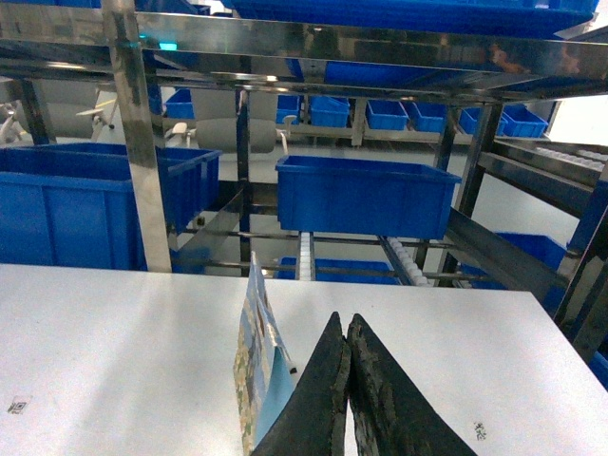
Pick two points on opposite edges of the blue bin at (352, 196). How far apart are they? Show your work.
True size ≈ 44.0 cm
Endpoints: (279, 192), (450, 203)
Size in pixels = √((450 - 279)² + (203 - 192)²) = 171 px
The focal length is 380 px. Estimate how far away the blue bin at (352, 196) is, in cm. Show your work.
Distance from the camera = focal length · true size / size in pixels = 380 · 44.0 / 171 = 97.8 cm
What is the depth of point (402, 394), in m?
0.07
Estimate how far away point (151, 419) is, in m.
0.37
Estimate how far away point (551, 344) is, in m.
0.50
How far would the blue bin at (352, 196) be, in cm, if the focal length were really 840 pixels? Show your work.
Distance from the camera = focal length · true size / size in pixels = 840 · 44.0 / 171 = 216.1 cm
